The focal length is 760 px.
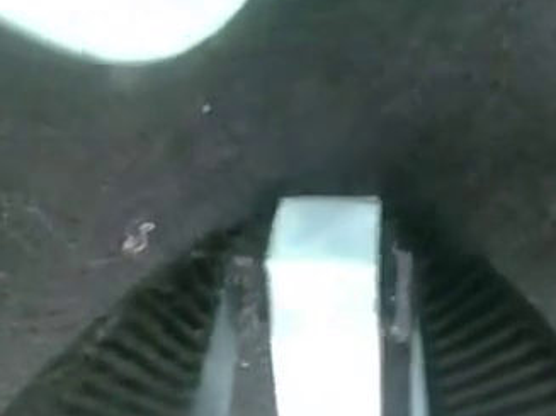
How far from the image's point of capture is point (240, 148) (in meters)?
0.119

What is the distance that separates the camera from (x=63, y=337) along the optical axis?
157mm

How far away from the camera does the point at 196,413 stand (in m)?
0.098

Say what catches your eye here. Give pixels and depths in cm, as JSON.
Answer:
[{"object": "white block", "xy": [325, 386], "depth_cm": 13.3}]

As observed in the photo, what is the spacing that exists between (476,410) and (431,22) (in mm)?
49

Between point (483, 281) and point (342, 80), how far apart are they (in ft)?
0.117

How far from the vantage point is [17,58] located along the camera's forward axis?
0.114 m

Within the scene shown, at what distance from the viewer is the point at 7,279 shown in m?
0.148

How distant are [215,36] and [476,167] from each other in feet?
0.142

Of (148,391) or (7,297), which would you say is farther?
(7,297)

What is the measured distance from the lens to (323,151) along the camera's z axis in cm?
11.7

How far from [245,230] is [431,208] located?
0.031 m

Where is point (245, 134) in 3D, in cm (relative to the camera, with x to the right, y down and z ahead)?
(-0.5, -1.1, 11.7)

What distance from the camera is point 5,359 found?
165 millimetres

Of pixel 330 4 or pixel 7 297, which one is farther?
pixel 7 297

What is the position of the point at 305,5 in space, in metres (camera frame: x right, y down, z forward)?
(0.003, -0.027, 0.100)

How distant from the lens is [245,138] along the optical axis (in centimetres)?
11.8
